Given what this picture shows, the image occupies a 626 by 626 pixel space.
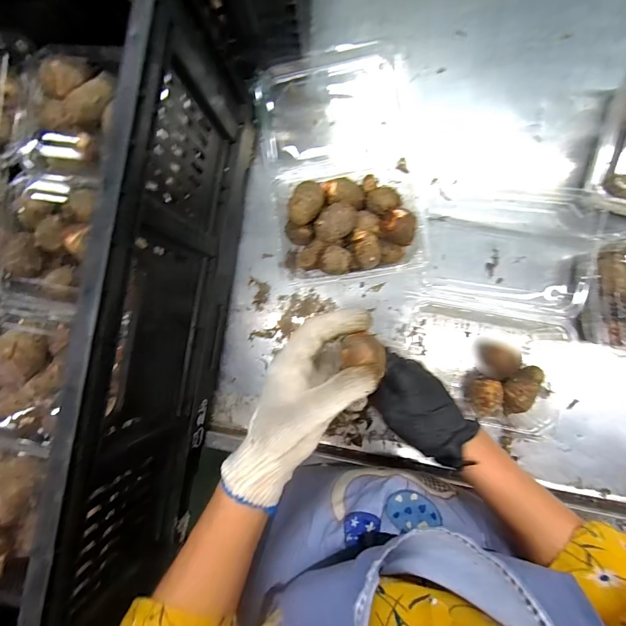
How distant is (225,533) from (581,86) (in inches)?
23.87

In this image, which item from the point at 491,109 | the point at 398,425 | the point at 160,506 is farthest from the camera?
the point at 491,109

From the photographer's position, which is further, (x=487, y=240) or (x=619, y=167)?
(x=487, y=240)

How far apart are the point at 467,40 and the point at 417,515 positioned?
0.547 metres

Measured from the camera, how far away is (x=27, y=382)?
13.05 inches

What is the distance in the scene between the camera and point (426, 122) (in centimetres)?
43.5

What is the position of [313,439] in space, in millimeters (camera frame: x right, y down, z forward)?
(0, 90, 249)

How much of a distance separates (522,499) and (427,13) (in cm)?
55.1

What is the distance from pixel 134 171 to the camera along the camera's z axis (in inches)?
9.69

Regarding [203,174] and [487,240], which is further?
[487,240]

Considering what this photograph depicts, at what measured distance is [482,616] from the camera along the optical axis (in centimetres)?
19.9

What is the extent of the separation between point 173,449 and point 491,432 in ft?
1.234

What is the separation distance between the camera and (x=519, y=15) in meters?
0.429

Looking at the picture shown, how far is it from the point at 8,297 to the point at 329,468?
0.391 m

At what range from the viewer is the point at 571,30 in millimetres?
421

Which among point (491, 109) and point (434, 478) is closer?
point (434, 478)

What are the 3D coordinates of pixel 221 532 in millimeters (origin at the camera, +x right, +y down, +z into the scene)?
(-68, 164, 262)

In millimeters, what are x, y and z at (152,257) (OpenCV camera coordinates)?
(-141, -48, 307)

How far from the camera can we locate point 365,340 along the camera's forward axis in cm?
25.7

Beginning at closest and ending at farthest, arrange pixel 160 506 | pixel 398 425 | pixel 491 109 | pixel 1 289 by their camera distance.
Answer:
pixel 398 425 → pixel 1 289 → pixel 160 506 → pixel 491 109

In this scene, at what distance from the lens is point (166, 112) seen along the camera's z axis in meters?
0.304

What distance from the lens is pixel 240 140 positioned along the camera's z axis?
0.419m

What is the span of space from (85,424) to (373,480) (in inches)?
10.34
